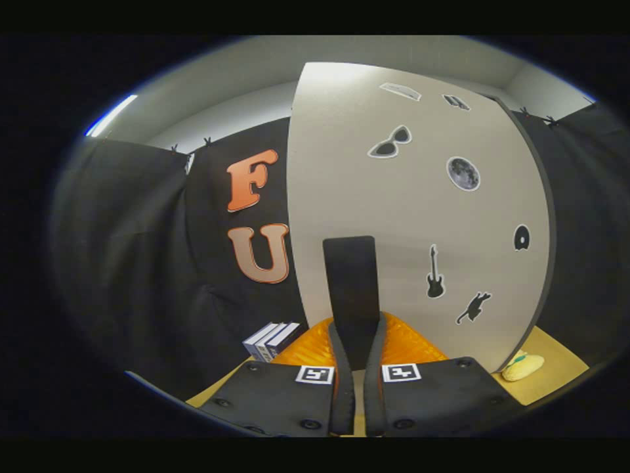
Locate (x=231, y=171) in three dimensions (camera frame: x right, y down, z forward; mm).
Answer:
(-397, -336, 900)

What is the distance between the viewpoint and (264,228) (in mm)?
820

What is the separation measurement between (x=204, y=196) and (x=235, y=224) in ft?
0.89

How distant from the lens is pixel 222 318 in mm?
950

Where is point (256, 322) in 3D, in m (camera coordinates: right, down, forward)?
(-0.287, 0.444, 0.904)

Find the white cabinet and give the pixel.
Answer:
[420,216]

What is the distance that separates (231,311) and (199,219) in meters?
0.53

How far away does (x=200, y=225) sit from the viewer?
3.120ft

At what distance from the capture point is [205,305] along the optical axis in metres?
0.92

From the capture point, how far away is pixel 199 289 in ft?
3.07

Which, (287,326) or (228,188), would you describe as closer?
(287,326)

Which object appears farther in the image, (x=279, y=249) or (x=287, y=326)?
(x=279, y=249)

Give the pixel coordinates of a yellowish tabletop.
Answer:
(554,368)

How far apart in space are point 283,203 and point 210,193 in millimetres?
436

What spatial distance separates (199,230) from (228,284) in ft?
1.08

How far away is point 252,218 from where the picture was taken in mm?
853

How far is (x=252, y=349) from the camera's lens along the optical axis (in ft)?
1.61

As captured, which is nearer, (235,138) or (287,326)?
(287,326)

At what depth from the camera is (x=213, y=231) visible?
3.094 ft
